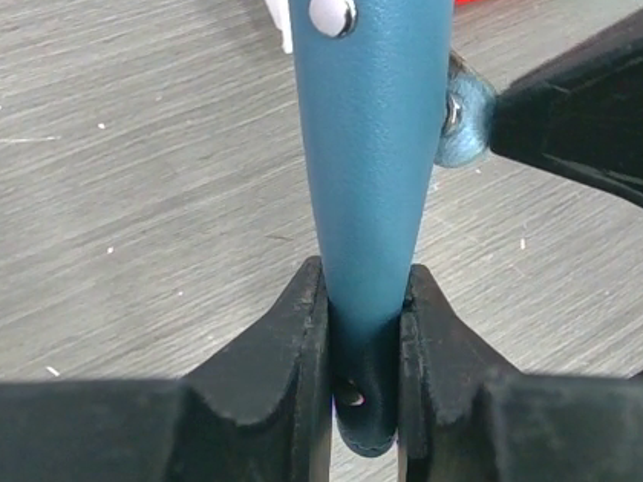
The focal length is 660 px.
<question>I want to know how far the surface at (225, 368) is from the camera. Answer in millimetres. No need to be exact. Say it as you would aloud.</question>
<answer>eighty-nine millimetres</answer>
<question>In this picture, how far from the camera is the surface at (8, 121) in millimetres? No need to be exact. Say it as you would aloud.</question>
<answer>three hundred seventy-eight millimetres</answer>
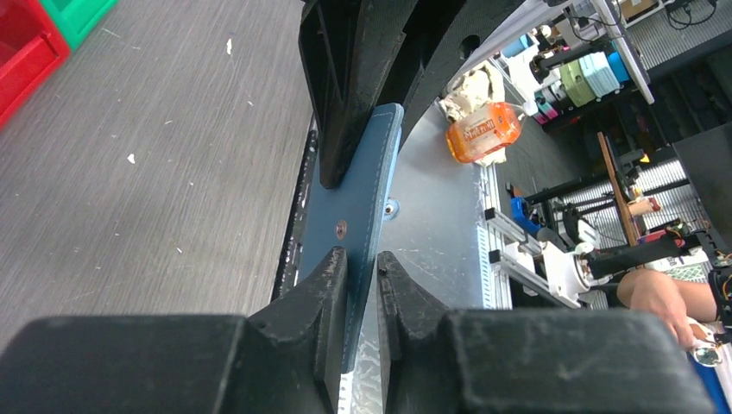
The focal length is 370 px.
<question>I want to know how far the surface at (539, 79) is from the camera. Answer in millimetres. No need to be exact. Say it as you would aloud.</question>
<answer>one thousand four hundred eleven millimetres</answer>
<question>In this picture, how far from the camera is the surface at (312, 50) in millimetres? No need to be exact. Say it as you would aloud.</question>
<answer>one hundred seventy-four millimetres</answer>
